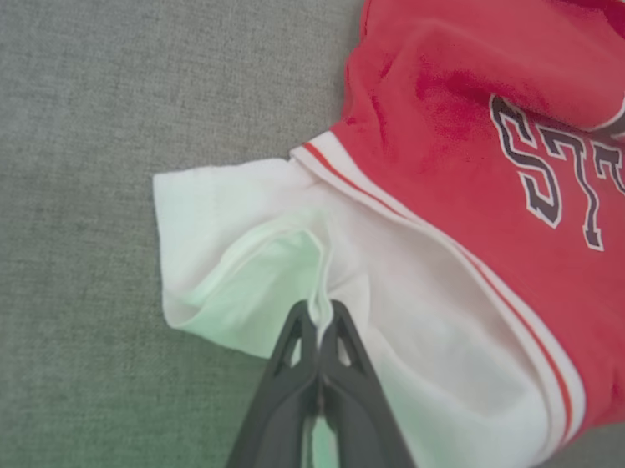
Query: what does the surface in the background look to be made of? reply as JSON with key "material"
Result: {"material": "woven fabric"}
Query: Which of the two, the point at (x=361, y=67) or the point at (x=453, y=5), is further from the camera?
Result: point at (x=453, y=5)
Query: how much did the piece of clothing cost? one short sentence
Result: I can't tell its price from the photo.
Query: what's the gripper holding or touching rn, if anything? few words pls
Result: White part of a garment
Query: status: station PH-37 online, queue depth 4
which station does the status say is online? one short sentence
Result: The station online is PH-37.
Query: please estimate depth for the point at (x=136, y=53)
Give it in centimetres.
Result: 14.9
Query: Check which of the point at (x=300, y=186) and the garment at (x=462, y=139) is farther from the camera.
Result: garment at (x=462, y=139)
Query: Has the point at (x=170, y=362) got more than 28 cm of space between it and the camera? Reply YES or NO.
Result: NO
